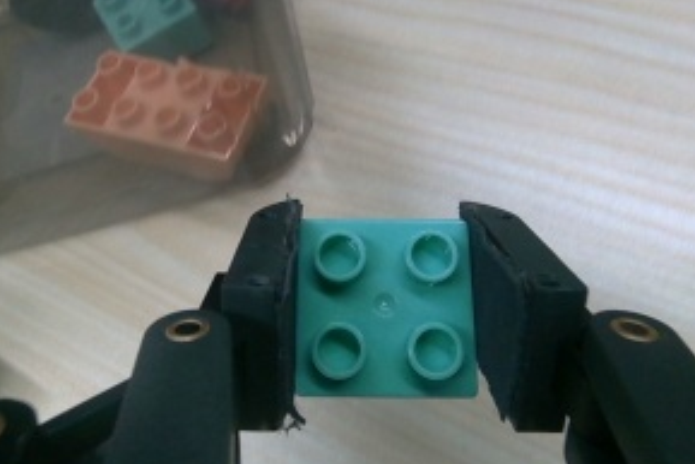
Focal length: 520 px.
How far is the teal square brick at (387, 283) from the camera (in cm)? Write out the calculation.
Actual size ≈ 3.0 cm
Edge pixels: (387, 222), (387, 395)
Size in the image = 395 - 222 = 173 px
Depth = focal length · actual size / size in the image = 520 · 3.0 / 173 = 9.0 cm
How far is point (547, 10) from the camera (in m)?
0.19
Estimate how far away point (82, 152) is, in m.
0.20
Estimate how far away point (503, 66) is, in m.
0.18
